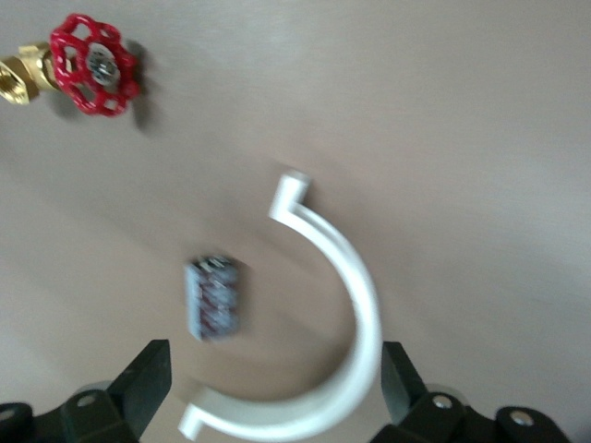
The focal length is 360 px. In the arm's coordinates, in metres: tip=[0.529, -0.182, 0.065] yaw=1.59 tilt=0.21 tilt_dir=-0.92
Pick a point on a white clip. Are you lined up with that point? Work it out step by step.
White clip: pixel (367, 309)
Going straight down, the gripper lands at: (300, 299)
Error right in the image ≈ 0.042 m
Error up in the image ≈ 0.006 m (measured in the arm's xy plane; from this camera angle, the point appears below the landing spot)
Image right, in the arm's axes = (cos(yaw), sin(yaw)) = (cos(1.59), sin(1.59)) = (-0.019, 1.000)
Image up, in the arm's axes = (-sin(yaw), cos(yaw)) = (-1.000, -0.019)
Move = error right × image right + error up × image up = 0.042 × (-0.019, 1.000) + 0.006 × (-1.000, -0.019) = (-0.007, 0.042) m
Goal = tip + move = (0.529, -0.182) + (-0.007, 0.042) = (0.522, -0.140) m
Distance to move = √((-0.007)² + 0.042²) = 0.043 m
Lined up (within 0.02 m)? 0.043 ≥ 0.02, so no
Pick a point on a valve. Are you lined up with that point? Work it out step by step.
Valve: pixel (74, 70)
Going straight down, the gripper lands at: (300, 299)
Error right in the image ≈ -0.102 m
Error up in the image ≈ 0.135 m
Image right, in the arm's axes = (cos(yaw), sin(yaw)) = (cos(1.59), sin(1.59)) = (-0.019, 1.000)
Image up, in the arm's axes = (-sin(yaw), cos(yaw)) = (-1.000, -0.019)
Move = error right × image right + error up × image up = -0.102 × (-0.019, 1.000) + 0.135 × (-1.000, -0.019) = (-0.133, -0.105) m
Goal = tip + move = (0.529, -0.182) + (-0.133, -0.105) = (0.396, -0.287) m
Distance to move = √((-0.133)² + (-0.105)²) = 0.169 m
Lined up (within 0.02 m)? 0.169 ≥ 0.02, so no
